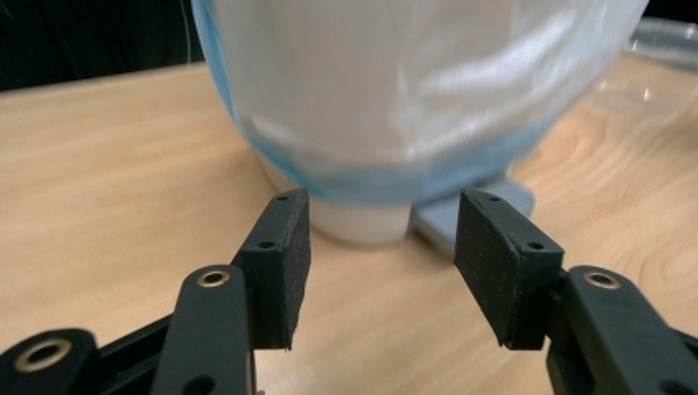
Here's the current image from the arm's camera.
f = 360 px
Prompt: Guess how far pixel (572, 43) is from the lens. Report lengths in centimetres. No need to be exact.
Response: about 15 cm

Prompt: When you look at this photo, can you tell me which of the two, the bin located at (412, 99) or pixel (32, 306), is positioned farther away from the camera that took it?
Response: pixel (32, 306)

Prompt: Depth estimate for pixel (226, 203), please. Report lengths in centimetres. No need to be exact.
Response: about 24 cm

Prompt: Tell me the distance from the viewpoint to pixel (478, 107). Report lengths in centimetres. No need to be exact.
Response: about 15 cm

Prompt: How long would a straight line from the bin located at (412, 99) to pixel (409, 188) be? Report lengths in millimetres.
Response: about 50 mm

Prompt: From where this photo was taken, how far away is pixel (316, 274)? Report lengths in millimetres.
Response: about 196 mm

